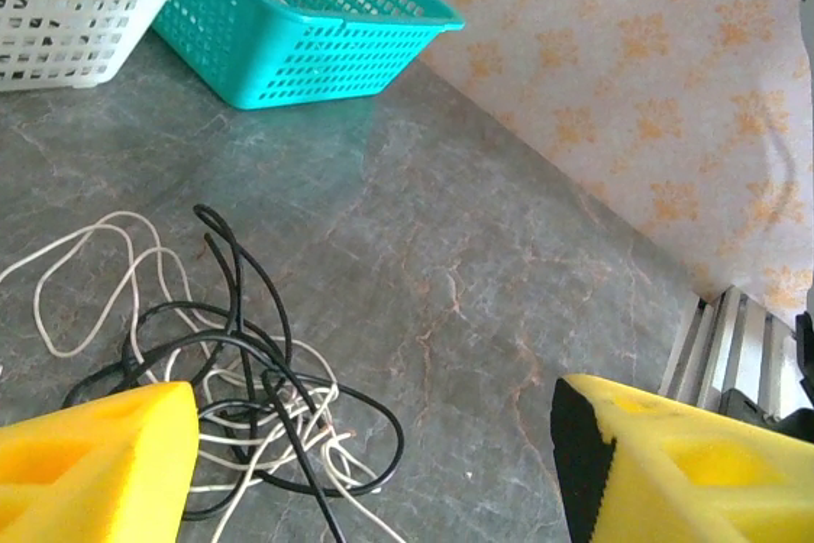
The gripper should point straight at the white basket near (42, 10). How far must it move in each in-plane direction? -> 172 mm left / 31 mm up.
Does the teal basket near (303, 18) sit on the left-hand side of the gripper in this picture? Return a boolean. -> True
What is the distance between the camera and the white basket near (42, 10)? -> 293 mm.
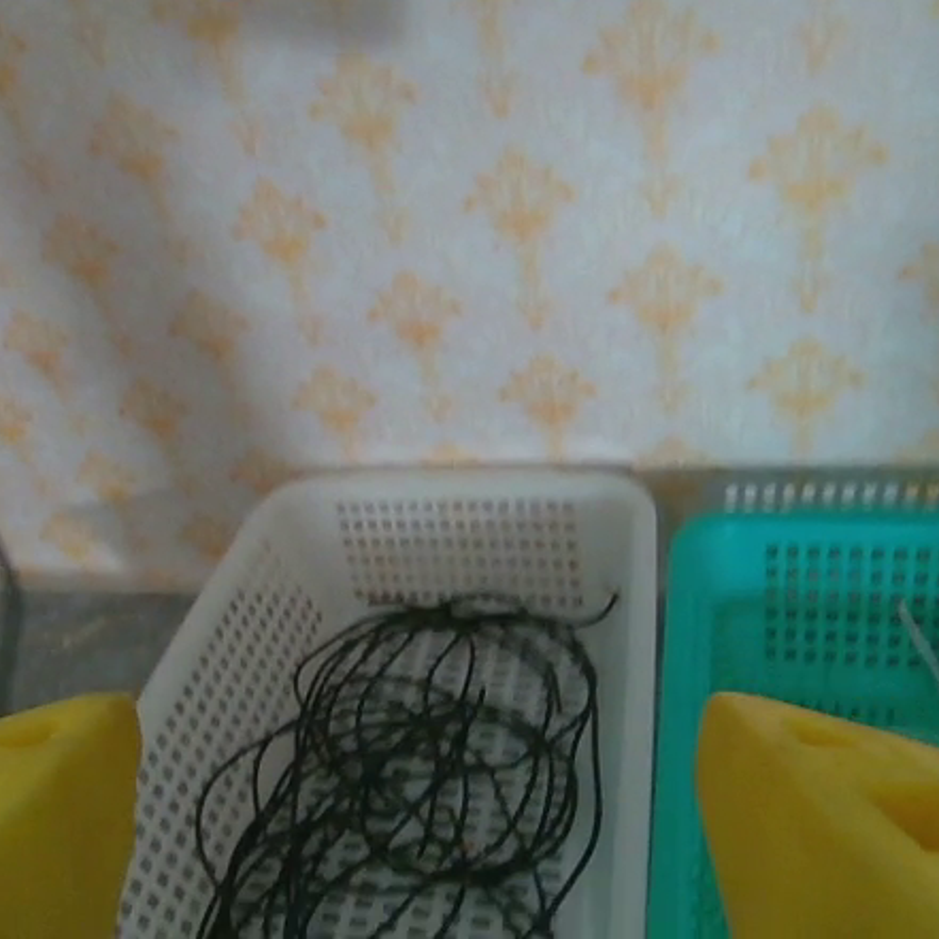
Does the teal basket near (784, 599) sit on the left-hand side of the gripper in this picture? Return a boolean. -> False
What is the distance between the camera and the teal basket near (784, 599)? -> 467 mm.
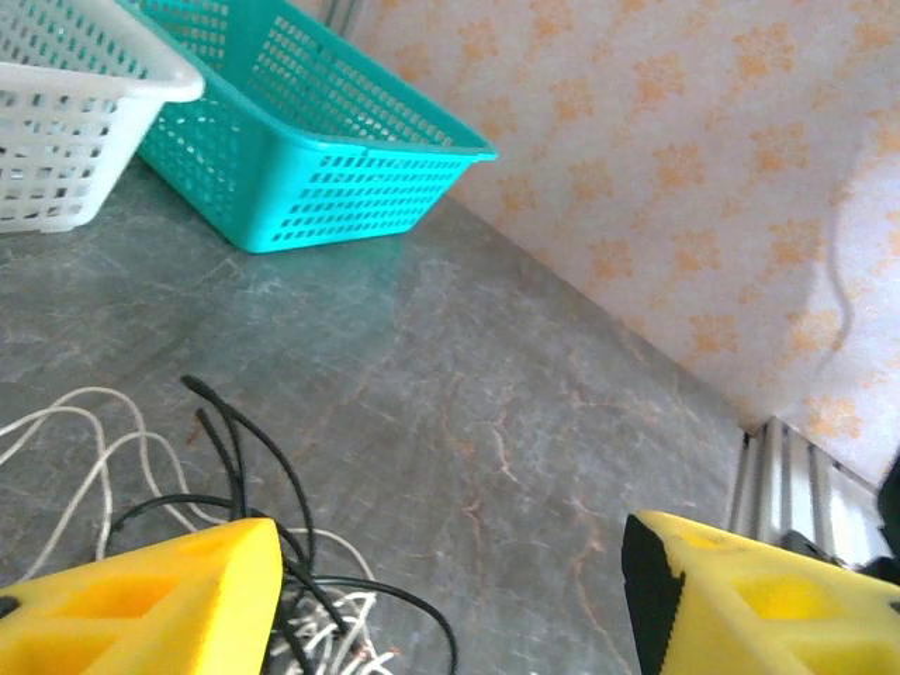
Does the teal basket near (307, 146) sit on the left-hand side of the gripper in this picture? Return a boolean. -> True
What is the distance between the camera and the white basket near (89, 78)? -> 227 mm.
